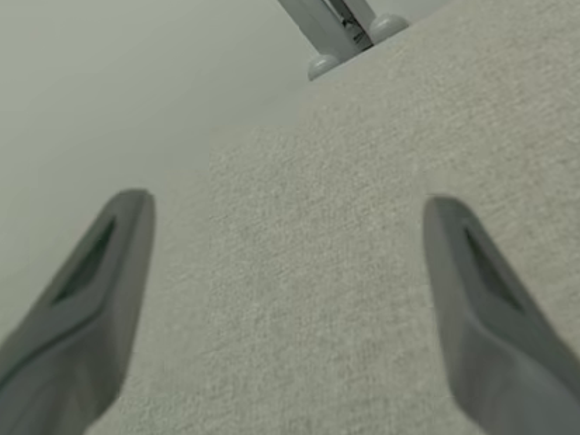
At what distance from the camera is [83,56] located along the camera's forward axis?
0.713m

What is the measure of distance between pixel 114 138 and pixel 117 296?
718 mm

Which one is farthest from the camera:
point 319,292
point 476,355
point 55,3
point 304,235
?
point 55,3

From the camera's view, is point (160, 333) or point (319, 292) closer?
point (319, 292)

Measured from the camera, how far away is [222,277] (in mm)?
304

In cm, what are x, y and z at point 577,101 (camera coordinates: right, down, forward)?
(10.2, -4.1, 24.1)

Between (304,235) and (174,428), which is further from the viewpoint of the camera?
(304,235)

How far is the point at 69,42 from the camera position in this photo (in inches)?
27.67

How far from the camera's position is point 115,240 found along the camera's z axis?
3.75 inches

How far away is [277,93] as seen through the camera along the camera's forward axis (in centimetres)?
72.9

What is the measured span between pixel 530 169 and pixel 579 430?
17.7cm

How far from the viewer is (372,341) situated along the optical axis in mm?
225

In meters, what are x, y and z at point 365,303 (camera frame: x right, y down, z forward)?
(0.026, 0.029, 0.239)

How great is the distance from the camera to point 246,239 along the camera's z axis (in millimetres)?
313

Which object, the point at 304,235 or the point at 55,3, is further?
the point at 55,3

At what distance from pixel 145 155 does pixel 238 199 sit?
46.6cm

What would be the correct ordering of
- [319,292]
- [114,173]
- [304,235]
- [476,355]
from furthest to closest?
[114,173] > [304,235] > [319,292] > [476,355]

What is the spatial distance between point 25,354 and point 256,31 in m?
0.643

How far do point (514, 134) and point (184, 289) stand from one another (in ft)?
0.524

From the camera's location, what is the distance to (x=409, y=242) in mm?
246

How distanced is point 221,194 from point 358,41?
392 mm

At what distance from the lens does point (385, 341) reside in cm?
22.2

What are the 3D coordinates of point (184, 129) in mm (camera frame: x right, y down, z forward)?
(-118, -99, 765)
